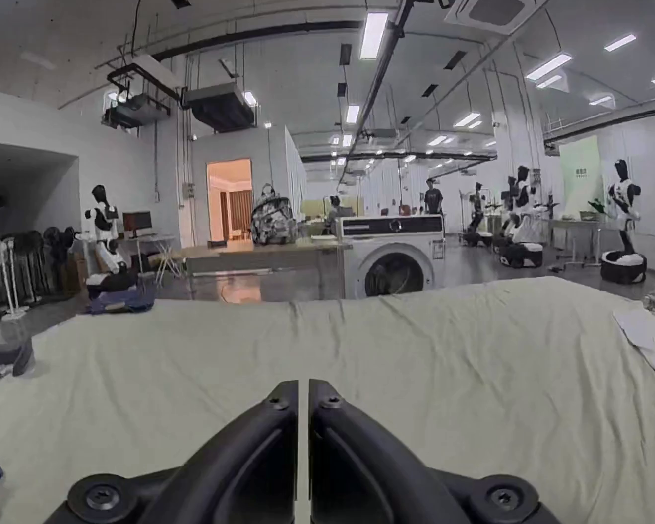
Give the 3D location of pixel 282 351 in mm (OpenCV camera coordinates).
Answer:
(-99, 205, 615)

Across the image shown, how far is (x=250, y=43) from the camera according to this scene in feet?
16.640

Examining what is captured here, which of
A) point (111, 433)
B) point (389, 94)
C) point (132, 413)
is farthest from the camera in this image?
point (389, 94)

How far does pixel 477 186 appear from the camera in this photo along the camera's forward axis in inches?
241.04

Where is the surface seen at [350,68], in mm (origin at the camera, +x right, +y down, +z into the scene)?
(780, -5422, 6747)

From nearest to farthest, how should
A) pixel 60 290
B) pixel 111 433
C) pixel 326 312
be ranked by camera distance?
1. pixel 111 433
2. pixel 326 312
3. pixel 60 290

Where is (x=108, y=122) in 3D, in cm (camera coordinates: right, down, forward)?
(-444.9, -291.3, 415.0)

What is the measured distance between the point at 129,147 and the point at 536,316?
6812 mm

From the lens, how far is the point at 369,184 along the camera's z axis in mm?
7741

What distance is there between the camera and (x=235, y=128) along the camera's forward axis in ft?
19.505

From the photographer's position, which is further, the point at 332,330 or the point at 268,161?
the point at 268,161

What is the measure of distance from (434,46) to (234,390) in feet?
27.265

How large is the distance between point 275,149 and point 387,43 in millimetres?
3497

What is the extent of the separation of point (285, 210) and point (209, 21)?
515.9 centimetres

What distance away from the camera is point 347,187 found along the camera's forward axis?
7.839 m

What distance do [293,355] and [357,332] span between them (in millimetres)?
186

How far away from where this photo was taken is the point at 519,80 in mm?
5030

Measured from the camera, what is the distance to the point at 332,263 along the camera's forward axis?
5.138 ft

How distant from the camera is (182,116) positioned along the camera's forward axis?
5.408 meters

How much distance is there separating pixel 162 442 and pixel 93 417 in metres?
0.150

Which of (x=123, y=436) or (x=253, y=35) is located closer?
(x=123, y=436)

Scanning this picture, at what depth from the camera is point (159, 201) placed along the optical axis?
17.711 ft

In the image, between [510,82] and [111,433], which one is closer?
[111,433]
